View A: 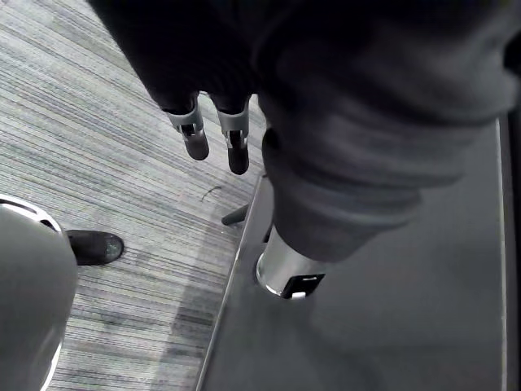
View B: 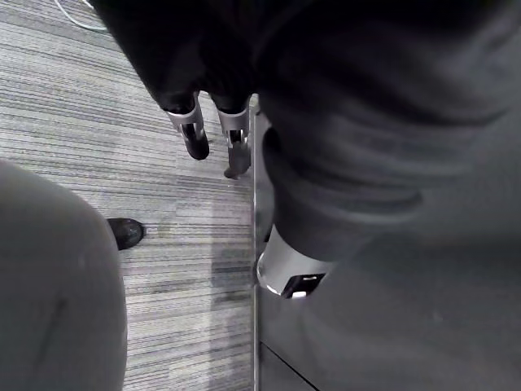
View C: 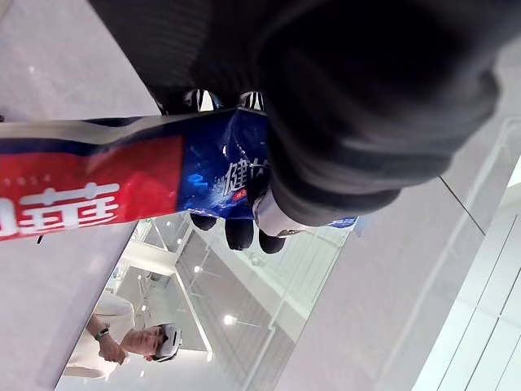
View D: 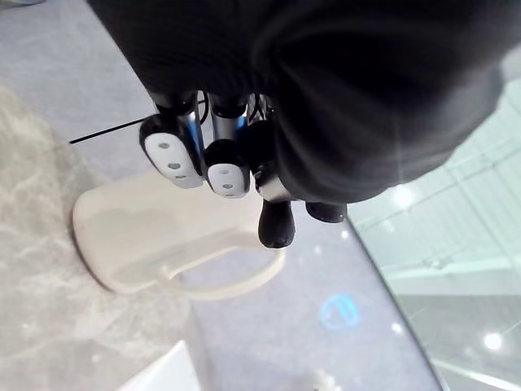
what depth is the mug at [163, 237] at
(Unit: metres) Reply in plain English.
Somewhere near 0.143 metres.

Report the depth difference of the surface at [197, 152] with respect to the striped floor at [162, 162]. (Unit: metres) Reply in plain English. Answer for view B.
-0.386 metres, approximately.

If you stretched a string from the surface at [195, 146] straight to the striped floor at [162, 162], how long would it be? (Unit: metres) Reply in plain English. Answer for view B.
About 0.439 metres, straight-line.

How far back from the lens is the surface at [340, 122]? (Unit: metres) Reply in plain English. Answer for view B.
Its depth is about 0.058 metres.

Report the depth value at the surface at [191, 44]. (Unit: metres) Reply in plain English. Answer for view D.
The surface at [191, 44] sits about 0.061 metres away.

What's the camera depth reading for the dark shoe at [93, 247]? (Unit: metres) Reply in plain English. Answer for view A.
I'd say 0.465 metres.

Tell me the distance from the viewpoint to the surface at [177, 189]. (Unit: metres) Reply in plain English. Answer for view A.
Estimated at 0.591 metres.

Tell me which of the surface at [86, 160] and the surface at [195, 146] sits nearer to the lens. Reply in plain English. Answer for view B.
The surface at [195, 146] is closer.

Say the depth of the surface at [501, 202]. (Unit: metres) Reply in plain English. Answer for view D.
The depth is 0.466 metres.

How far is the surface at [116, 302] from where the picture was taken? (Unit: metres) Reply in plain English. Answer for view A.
It's about 0.503 metres away.

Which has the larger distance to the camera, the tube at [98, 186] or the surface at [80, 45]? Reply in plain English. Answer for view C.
The surface at [80, 45] is the more distant one.

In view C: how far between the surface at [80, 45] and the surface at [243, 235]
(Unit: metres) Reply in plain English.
The distance is about 0.452 metres.

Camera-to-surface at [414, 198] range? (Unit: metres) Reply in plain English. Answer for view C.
Around 0.895 metres.

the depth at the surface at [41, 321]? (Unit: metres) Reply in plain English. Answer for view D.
The camera is 0.082 metres from the surface at [41, 321].

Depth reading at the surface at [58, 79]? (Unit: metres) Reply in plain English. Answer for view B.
Somewhere near 0.482 metres.

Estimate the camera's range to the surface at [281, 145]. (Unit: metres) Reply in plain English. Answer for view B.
Somewhere near 0.071 metres.

